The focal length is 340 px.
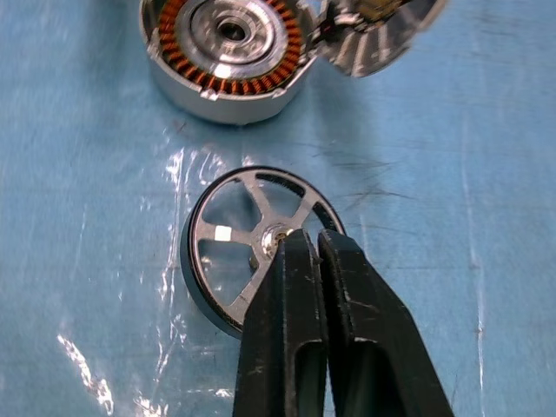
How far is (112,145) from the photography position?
0.176m

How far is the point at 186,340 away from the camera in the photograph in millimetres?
160

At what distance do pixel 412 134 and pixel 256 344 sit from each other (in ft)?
0.658

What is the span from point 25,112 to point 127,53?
6.1cm

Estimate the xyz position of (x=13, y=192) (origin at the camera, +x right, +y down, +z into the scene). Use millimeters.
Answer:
(-122, -9, 161)

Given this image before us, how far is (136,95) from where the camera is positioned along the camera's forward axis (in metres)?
0.186

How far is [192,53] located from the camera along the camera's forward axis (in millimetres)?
176

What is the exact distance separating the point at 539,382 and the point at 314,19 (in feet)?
0.775

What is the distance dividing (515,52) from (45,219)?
0.341 meters

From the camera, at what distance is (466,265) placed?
20.2cm

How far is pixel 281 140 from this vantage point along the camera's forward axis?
0.198 m

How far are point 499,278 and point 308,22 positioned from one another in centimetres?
18.7

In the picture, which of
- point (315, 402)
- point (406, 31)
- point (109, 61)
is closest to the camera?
point (315, 402)

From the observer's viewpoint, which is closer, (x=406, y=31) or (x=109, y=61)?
(x=406, y=31)

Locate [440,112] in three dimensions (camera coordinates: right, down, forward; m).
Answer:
(0.115, -0.068, 0.234)

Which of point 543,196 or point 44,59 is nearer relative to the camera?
point 44,59

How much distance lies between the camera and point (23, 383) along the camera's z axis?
14.2 cm

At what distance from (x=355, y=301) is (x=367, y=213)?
0.456ft

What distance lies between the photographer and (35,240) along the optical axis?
157 millimetres

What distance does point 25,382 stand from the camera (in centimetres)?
14.3

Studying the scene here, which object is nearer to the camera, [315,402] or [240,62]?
[315,402]

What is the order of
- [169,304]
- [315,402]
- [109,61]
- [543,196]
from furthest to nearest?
[543,196]
[109,61]
[169,304]
[315,402]

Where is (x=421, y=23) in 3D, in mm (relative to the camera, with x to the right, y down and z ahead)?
(59, -74, 134)
